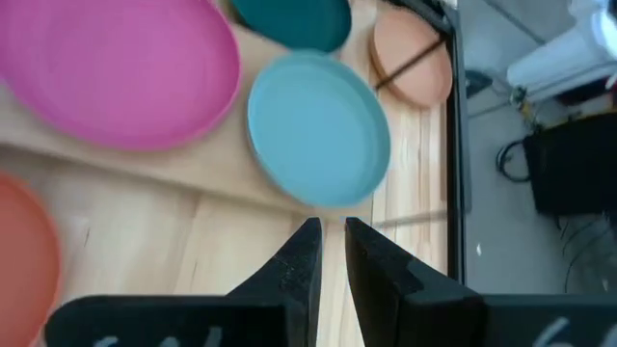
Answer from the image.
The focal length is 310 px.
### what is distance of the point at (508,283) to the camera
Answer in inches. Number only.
74

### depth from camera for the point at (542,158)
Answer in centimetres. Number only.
217

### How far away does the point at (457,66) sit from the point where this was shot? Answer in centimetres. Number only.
62

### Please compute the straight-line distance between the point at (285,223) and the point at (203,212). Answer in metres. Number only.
0.10

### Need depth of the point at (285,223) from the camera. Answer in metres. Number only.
0.38

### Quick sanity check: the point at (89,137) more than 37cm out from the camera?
No.

